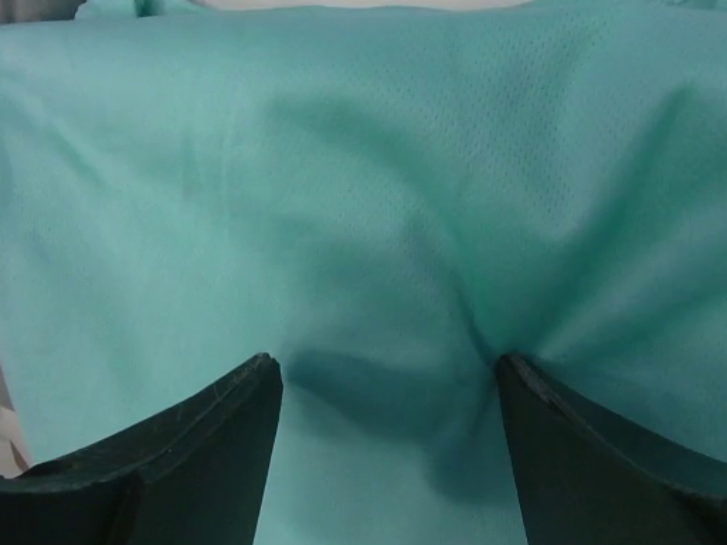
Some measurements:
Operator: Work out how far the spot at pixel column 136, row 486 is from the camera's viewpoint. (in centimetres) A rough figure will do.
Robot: ~7 cm
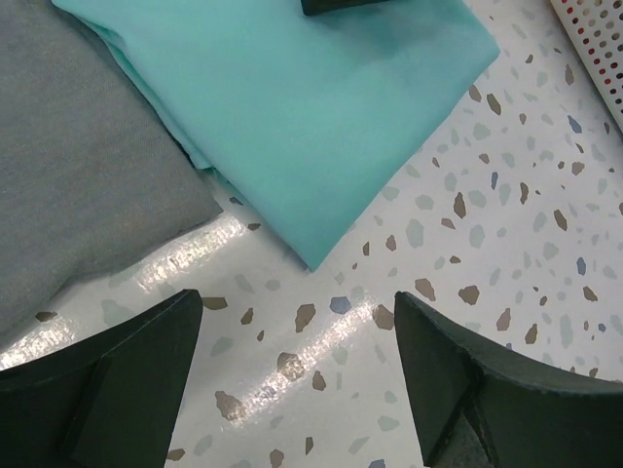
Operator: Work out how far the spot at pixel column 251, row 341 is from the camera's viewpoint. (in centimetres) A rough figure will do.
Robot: ~22 cm
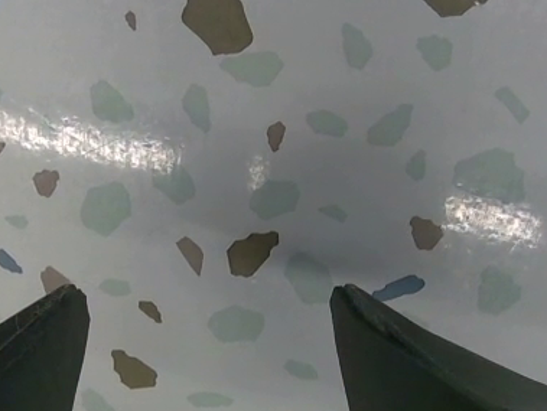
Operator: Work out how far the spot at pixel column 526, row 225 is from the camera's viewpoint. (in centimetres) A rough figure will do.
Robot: ~16 cm
